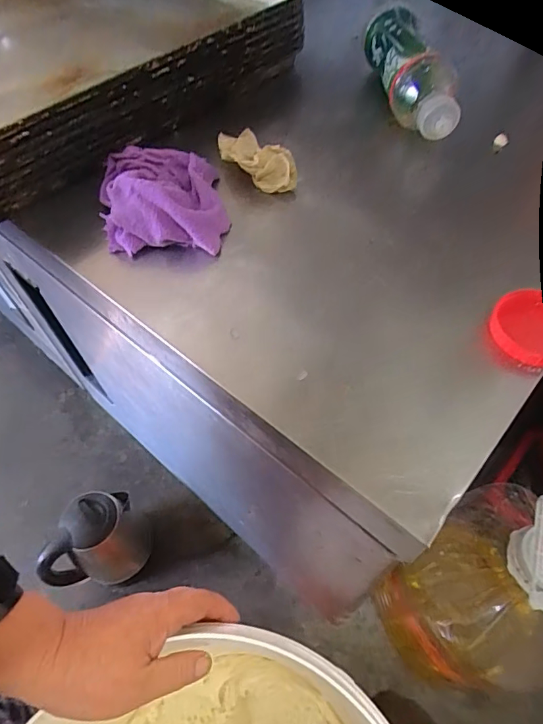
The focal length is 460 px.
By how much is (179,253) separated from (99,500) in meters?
0.622

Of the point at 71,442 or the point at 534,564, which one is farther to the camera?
the point at 71,442

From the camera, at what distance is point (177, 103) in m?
0.532

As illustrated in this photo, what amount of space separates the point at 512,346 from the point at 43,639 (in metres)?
0.370

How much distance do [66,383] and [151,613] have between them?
1112 millimetres

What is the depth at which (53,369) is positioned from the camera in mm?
1321

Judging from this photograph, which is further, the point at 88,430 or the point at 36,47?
the point at 88,430

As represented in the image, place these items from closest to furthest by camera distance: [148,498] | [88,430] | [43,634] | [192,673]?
[43,634] → [192,673] → [148,498] → [88,430]

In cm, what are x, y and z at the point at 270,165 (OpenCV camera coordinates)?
(0.0, -19.8, 46.5)

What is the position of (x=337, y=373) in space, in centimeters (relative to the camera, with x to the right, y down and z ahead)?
(13.3, 2.4, 91.8)

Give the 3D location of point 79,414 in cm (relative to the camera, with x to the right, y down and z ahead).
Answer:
(-52.7, 14.4, 126.9)

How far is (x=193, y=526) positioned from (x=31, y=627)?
32.88 inches

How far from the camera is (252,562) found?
1.023 metres

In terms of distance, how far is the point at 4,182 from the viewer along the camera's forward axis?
43.6 cm

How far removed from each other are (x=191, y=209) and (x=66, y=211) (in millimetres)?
181

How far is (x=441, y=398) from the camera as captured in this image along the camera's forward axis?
0.921 m

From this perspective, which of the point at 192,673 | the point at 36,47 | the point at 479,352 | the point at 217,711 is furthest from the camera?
the point at 479,352

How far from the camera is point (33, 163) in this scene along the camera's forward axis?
449mm

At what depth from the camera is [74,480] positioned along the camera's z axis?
118.8 centimetres

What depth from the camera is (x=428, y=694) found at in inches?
34.06

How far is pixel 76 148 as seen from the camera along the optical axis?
48.4 cm

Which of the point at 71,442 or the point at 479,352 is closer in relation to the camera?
the point at 479,352

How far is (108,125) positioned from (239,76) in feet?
0.607
